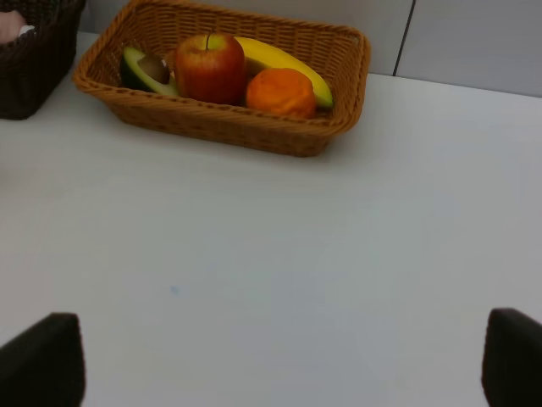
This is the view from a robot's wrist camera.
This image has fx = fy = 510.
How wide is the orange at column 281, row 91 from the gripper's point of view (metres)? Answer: Around 0.070 metres.
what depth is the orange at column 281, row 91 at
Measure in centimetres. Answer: Around 52.5 centimetres.
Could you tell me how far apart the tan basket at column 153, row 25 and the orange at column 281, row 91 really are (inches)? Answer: Around 8.4 inches.
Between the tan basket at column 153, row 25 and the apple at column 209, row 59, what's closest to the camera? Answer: The apple.
